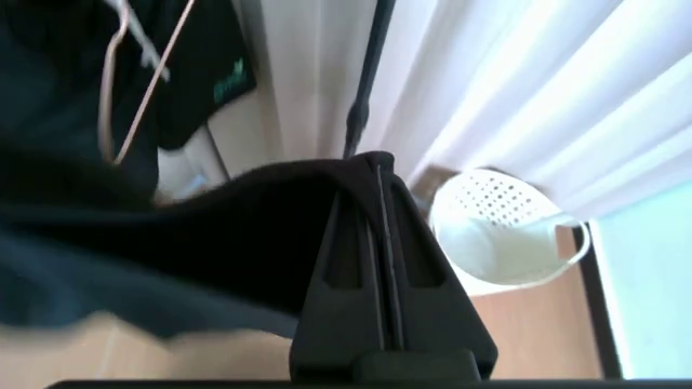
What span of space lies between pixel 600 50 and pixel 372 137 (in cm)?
56.0

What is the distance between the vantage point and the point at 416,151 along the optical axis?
1022 mm

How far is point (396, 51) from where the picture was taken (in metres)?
0.71

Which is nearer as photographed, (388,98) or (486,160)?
(388,98)

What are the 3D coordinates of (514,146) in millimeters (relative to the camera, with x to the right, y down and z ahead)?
(481, -140, 993)

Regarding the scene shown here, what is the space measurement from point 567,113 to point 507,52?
0.895 ft

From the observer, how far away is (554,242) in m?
1.16

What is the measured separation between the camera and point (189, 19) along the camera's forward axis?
53.2 centimetres

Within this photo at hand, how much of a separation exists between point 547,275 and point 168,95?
111.1cm

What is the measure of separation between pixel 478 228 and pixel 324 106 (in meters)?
0.85

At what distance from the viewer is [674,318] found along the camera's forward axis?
1.04 meters

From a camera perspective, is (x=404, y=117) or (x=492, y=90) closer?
(x=492, y=90)

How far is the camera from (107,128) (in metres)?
0.54

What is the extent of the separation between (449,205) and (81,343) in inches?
53.24

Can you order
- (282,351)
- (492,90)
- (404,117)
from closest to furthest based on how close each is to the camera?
1. (492,90)
2. (404,117)
3. (282,351)

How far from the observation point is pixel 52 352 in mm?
1097

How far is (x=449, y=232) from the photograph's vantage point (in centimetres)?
138.7

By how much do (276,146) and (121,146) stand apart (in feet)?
1.51

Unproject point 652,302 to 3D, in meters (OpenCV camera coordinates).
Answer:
(0.986, 0.341, 1.114)

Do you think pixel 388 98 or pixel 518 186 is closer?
pixel 388 98

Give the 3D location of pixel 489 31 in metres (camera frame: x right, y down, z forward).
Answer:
(0.265, -0.300, 0.638)

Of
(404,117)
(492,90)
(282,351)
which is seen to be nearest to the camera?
(492,90)

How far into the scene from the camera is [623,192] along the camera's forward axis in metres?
1.14
